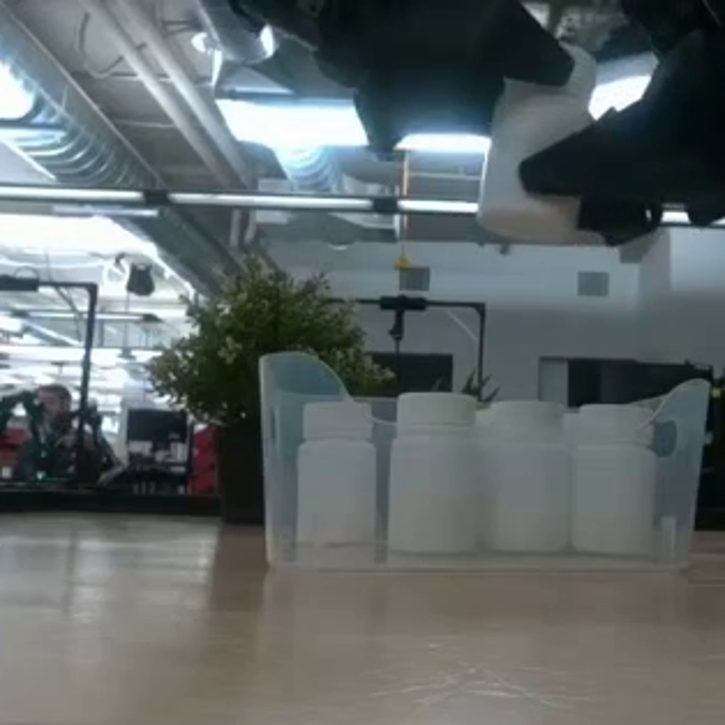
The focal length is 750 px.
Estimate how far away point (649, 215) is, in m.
0.383
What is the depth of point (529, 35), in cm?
28.0
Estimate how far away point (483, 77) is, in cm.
34.0
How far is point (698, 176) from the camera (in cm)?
28.3
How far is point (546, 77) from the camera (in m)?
0.283
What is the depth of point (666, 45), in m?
0.337
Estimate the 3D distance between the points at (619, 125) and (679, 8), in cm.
7.7
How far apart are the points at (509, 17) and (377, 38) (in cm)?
4.9
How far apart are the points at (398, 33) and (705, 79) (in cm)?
11.1
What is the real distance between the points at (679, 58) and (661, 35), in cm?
7.1
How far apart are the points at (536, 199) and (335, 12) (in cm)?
10.9
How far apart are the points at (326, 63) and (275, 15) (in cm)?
2.8
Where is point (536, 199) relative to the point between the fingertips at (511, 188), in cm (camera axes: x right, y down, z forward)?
1.2, -0.1, 2.0
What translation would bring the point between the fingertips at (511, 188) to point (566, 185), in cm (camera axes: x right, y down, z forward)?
2.0, 0.5, -1.9
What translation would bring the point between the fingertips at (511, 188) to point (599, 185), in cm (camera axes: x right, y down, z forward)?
3.2, 0.5, -2.0
